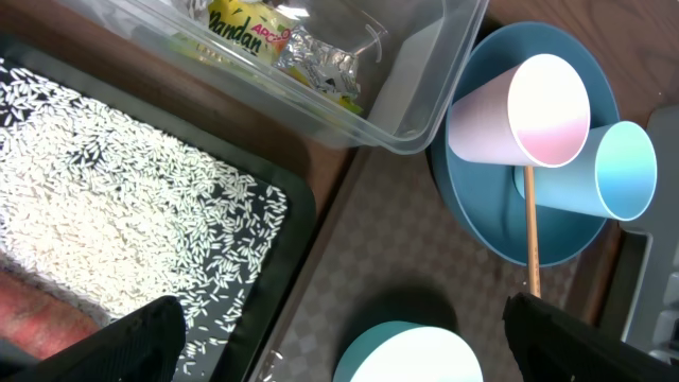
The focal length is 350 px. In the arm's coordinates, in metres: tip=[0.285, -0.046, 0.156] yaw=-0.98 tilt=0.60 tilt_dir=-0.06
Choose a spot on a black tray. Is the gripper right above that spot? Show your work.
Black tray: pixel (278, 255)
Going straight down, the gripper lands at: (253, 240)
Offset right in the image ≈ 0.018 m
Offset up in the image ≈ -0.011 m
Image right, in the arm's axes = (cos(yaw), sin(yaw)) = (cos(-0.98), sin(-0.98)) = (0.557, -0.830)
Image up, in the arm's axes = (-sin(yaw), cos(yaw)) = (0.830, 0.557)
Move = offset right × image right + offset up × image up = 0.018 × (0.557, -0.830) + (-0.011) × (0.830, 0.557) = (0.001, -0.021) m
Goal = tip + move = (0.285, -0.046) + (0.001, -0.021) = (0.286, -0.067) m
Length of the move = √(0.001² + (-0.021)²) = 0.021 m
Lined up (within 0.02 m)? 0.021 ≥ 0.02, so no
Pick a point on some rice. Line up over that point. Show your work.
Rice: pixel (107, 191)
Going straight down, the gripper lands at: (253, 240)
Offset right in the image ≈ -0.089 m
Offset up in the image ≈ 0.034 m
Image right, in the arm's axes = (cos(yaw), sin(yaw)) = (cos(-0.98), sin(-0.98)) = (0.557, -0.830)
Image up, in the arm's axes = (-sin(yaw), cos(yaw)) = (0.830, 0.557)
Move = offset right × image right + offset up × image up = -0.089 × (0.557, -0.830) + 0.034 × (0.830, 0.557) = (-0.021, 0.093) m
Goal = tip + move = (0.285, -0.046) + (-0.021, 0.093) = (0.264, 0.047) m
Length of the move = √((-0.021)² + 0.093²) = 0.095 m
Lined up before moving (within 0.02 m)? 0.095 ≥ 0.02, so no
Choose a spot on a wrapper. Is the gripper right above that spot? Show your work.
Wrapper: pixel (249, 37)
Going straight down, the gripper lands at: (253, 240)
Offset right in the image ≈ -0.006 m
Offset up in the image ≈ 0.140 m
Image right, in the arm's axes = (cos(yaw), sin(yaw)) = (cos(-0.98), sin(-0.98)) = (0.557, -0.830)
Image up, in the arm's axes = (-sin(yaw), cos(yaw)) = (0.830, 0.557)
Move = offset right × image right + offset up × image up = -0.006 × (0.557, -0.830) + 0.140 × (0.830, 0.557) = (0.113, 0.083) m
Goal = tip + move = (0.285, -0.046) + (0.113, 0.083) = (0.398, 0.037) m
Length of the move = √(0.113² + 0.083²) = 0.140 m
Lined up (within 0.02 m)? 0.140 ≥ 0.02, so no
